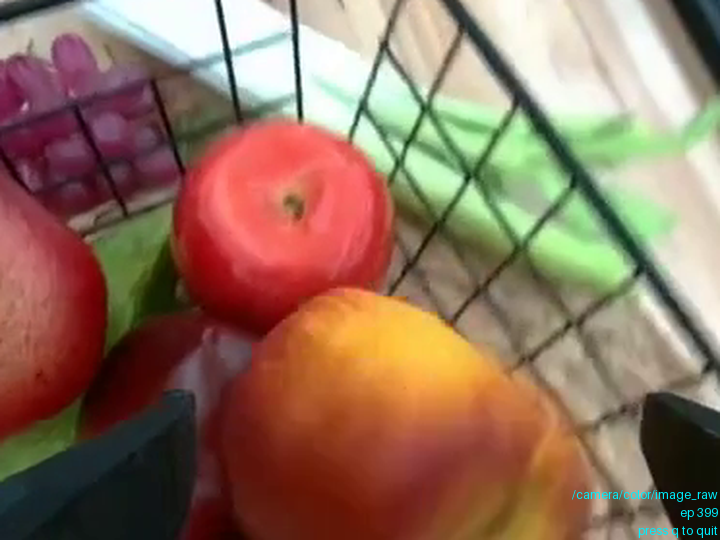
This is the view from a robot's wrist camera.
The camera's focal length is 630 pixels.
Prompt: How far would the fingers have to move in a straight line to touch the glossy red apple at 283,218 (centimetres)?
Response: My estimate: 12.1 centimeters.

